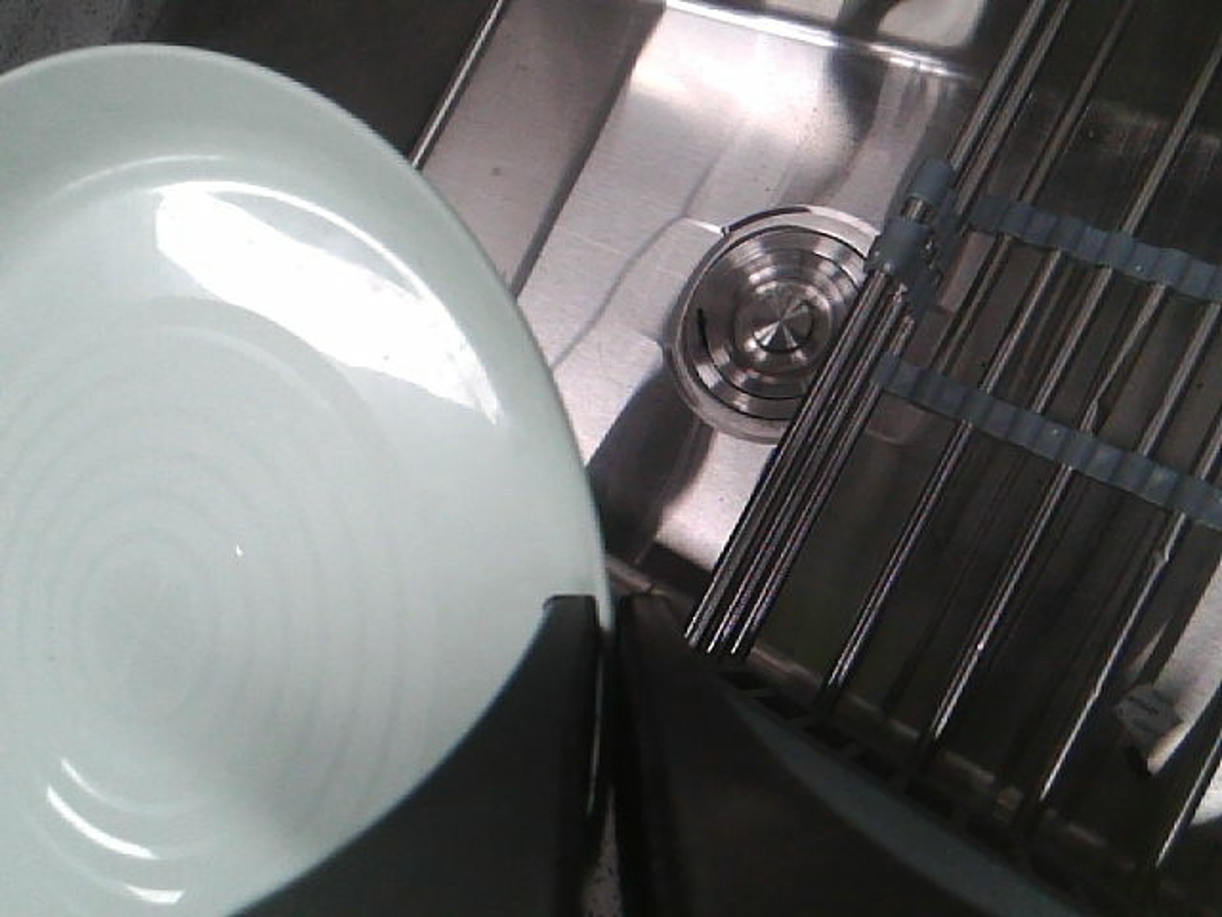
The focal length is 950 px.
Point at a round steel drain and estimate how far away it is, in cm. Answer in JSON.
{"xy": [770, 295], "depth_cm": 53.5}
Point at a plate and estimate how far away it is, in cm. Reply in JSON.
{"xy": [294, 501], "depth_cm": 16.1}
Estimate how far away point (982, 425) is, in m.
0.344
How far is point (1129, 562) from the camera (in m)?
0.385
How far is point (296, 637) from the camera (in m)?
0.161
